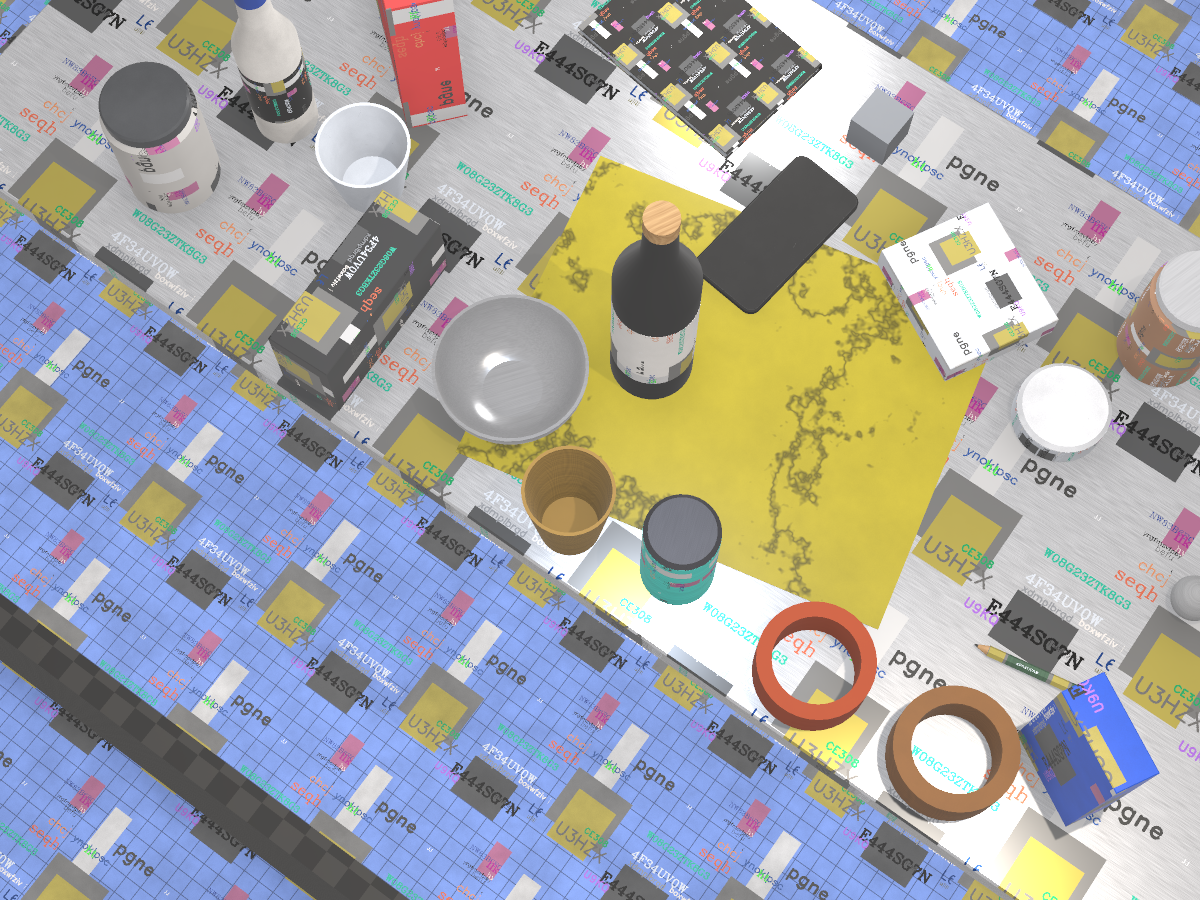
- Any idea how far the jar at (159, 137) is from the spot at pixel (447, 375)?
- Around 0.33 m.
- Checking: how far is the book at (704, 62) from my camera right now?
- It's roughly 1.92 m from the lens.
- The spot at pixel (403, 161) or the box at (1086, 749): which one is farther away from the camera?
- The spot at pixel (403, 161) is the farther one.
- How far is it from the box at (1086, 749) over to the book at (704, 62)?
- roughly 0.76 m
- What's the length of the vector from the spot at pixel (519, 307) to the spot at pixel (733, 29)?
- ~0.37 m
- How far is the jar at (159, 137) from where the picture was taken?
- It's about 1.74 m away.
